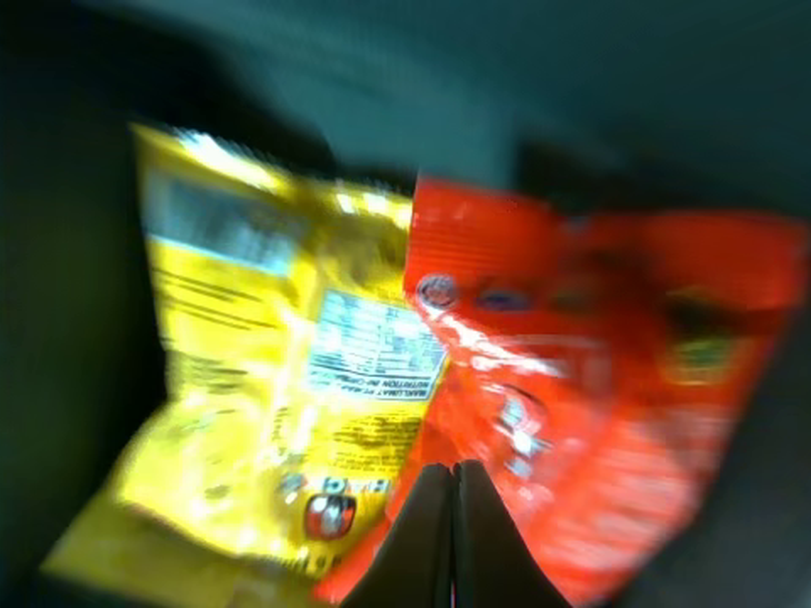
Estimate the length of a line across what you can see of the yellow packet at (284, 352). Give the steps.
True span ≈ 12.4 cm
Edges: (274, 559), (293, 176)
Span in pixels = √((293 − 274)² + (559 − 176)²) = 383 px
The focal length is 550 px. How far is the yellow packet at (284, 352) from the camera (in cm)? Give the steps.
Distance = focal length × true span / span in pixels = 550 × 12.4 / 383 = 17.8 cm
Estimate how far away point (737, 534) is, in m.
0.202
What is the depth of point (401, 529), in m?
0.070
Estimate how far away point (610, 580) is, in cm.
17.0
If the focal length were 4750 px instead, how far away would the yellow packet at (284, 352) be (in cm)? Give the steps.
Distance = focal length × true span / span in pixels = 4750 × 12.4 / 383 = 153.8 cm
